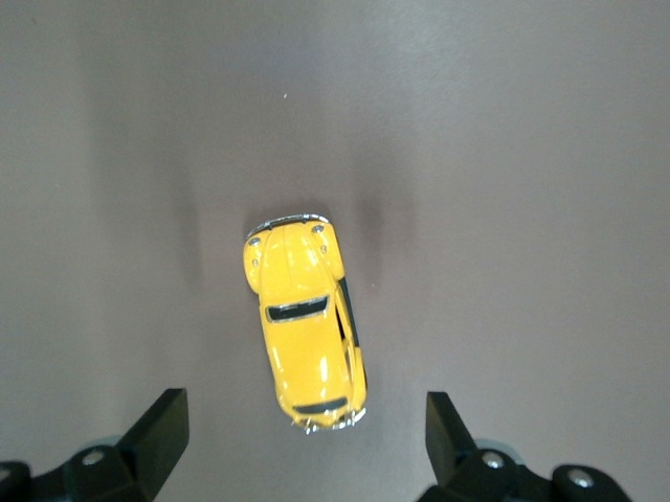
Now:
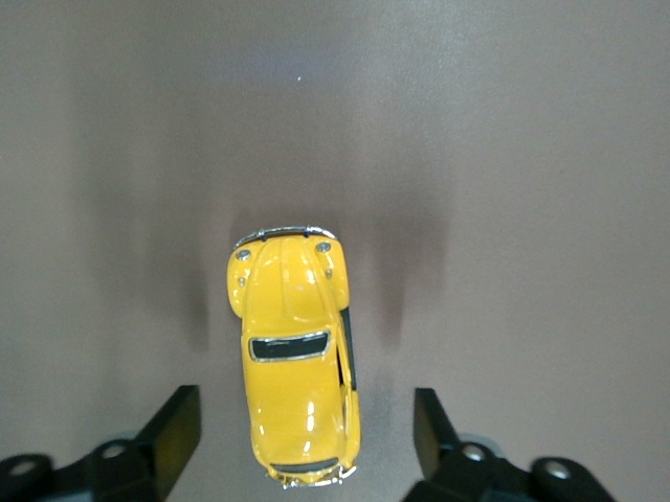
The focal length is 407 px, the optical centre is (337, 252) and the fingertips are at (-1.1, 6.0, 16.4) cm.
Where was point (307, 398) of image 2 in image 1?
[316, 351]
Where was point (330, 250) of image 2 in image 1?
[323, 230]
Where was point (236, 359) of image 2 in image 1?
[257, 326]
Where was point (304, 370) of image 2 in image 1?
[310, 327]
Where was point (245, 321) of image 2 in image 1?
[261, 294]
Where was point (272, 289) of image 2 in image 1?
[280, 267]
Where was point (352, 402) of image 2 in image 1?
[354, 353]
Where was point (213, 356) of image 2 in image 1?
[239, 325]
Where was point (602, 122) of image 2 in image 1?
[545, 102]
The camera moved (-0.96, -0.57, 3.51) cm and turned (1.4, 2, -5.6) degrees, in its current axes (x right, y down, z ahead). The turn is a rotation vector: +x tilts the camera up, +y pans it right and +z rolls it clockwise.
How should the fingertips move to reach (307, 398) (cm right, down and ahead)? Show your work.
Match in image 1: (316, 351)
Lens distortion: small
With the camera's turn undone = (316, 351) rotated by (-1.4, -2, 5.6) degrees = (291, 359)
Shift in y = 359 - 398 = -39 px
Pixels from centre = 359 - 252 = 107 px
Depth = (focal length · move down - pixels from centre · move ahead) / shift = (407 · (-0.57) - 107 · 3.51) / (-39) = (-231.99 - 375.57) / (-39) = -607.56 / (-39) = 15.6 cm
Right of the camera = (x - centre x) · depth / focal length = (307 - 337) · 15.6 / 407 = -1.1 cm
Down from the camera = (y - centre y) · depth / focal length = (398 - 252) · 15.6 / 407 = 5.6 cm
From the fingertips = (right, down, depth) - fingertips = (-1.1, 5.6, 15.6) - (-1.1, 6.0, 16.4) = (0.0, -0.4, -0.8) cm
Between the fingers? yes
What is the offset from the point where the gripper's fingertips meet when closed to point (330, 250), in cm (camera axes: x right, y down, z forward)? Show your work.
Match in image 1: (323, 230)
Lens distortion: small
With the camera's turn undone = (323, 230) rotated by (-1.4, -2, 5.6) degrees = (311, 238)
Shift in x = 311 - 330 = -19 px
Pixels from centre = 311 - 337 = -26 px
Depth = (focal length · move right - pixels from centre · move ahead) / shift = (407 · (-0.96) - (-26) · 3.51) / (-19) = (-390.72 - (-91.26)) / (-19) = -299.46 / (-19) = 15.8 cm
Right of the camera = (x - centre x) · depth / focal length = (330 - 337) · 15.8 / 407 = -0.3 cm
Down from the camera = (y - centre y) · depth / focal length = (250 - 252) · 15.8 / 407 = -0.1 cm
From the fingertips = (right, down, depth) - fingertips = (-0.3, -0.1, 15.8) - (-1.1, 6.0, 16.4) = (0.8, -6.1, -0.6) cm
Between the fingers? no
